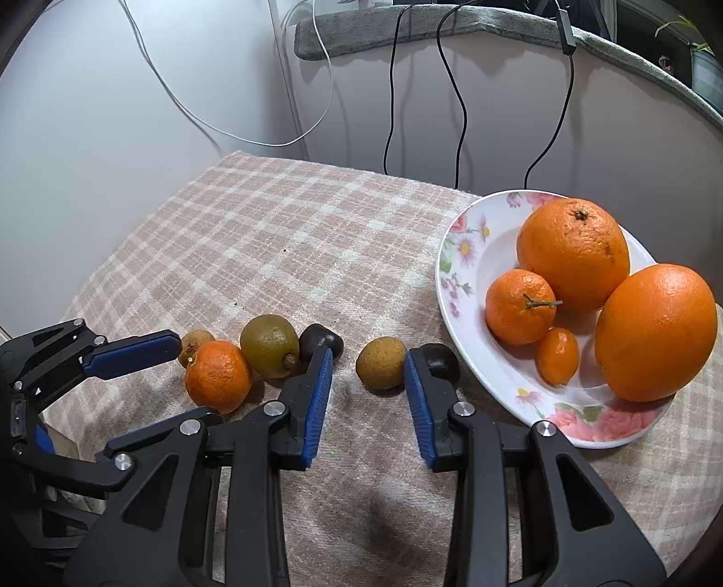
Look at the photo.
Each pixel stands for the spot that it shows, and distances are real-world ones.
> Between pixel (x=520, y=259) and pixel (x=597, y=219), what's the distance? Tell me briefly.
Around 5.4 cm.
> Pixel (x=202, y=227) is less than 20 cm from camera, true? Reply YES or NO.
NO.
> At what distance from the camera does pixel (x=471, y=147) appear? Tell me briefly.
Roughly 35.6 cm from the viewpoint.
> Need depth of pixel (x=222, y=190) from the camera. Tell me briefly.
29.3 cm.
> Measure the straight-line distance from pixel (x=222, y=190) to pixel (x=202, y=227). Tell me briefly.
Best guess: 7.1 cm.
